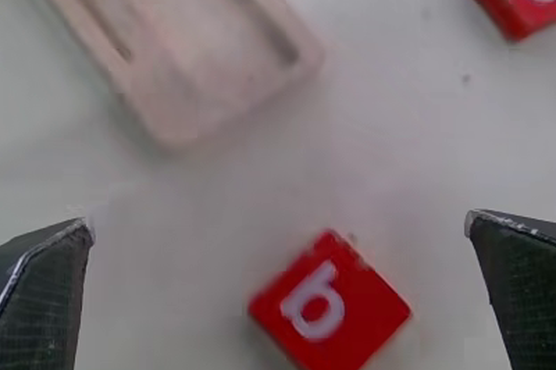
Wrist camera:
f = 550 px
the red block located at column 330, row 309 real width = 3.1 cm
camera-to-wooden tray located at column 188, row 29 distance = 17.8 cm
